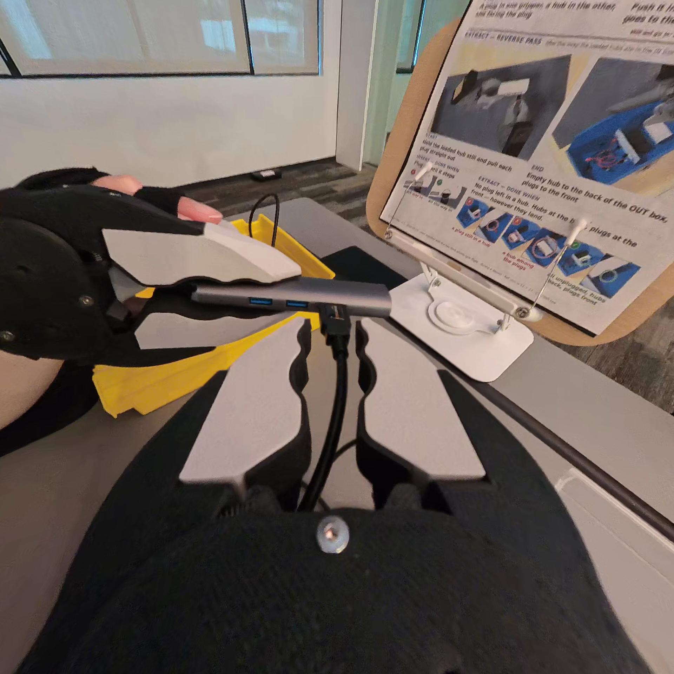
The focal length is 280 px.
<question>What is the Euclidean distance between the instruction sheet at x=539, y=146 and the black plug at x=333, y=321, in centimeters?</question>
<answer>29.3 cm.</answer>
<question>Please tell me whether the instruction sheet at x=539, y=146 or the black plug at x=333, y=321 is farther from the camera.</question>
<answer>The instruction sheet.</answer>
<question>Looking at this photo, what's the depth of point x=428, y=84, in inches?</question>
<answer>13.1 in.</answer>
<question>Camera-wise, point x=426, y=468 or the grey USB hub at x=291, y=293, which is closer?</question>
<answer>Point x=426, y=468.</answer>
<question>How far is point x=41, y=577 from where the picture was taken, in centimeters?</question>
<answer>23.9 cm.</answer>
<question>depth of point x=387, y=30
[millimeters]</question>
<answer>2610 mm.</answer>
